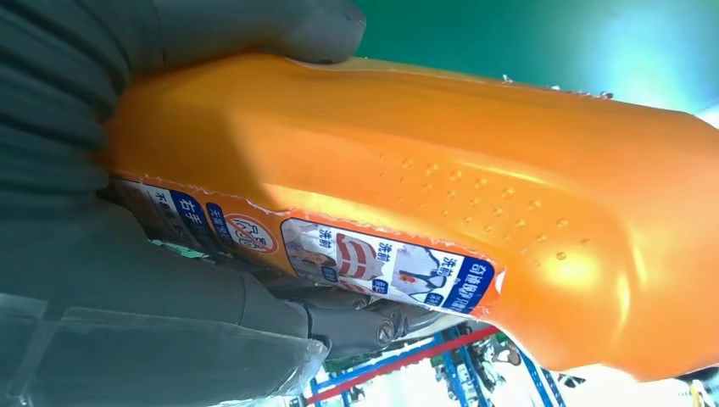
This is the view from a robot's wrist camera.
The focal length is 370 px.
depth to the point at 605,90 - 0.350 meters
